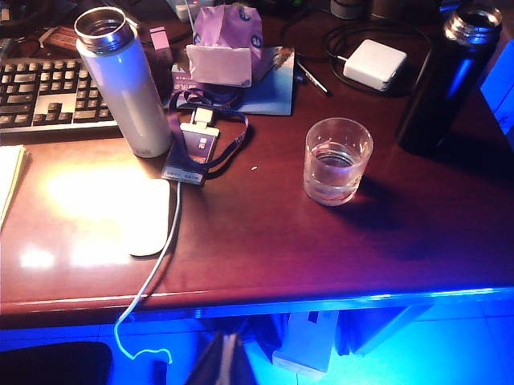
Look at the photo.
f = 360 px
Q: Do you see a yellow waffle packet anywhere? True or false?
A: false
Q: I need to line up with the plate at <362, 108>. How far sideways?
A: no plate in this image
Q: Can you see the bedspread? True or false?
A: false
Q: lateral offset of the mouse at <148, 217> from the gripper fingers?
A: left: 146 millimetres
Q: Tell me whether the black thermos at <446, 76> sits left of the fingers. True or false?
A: false
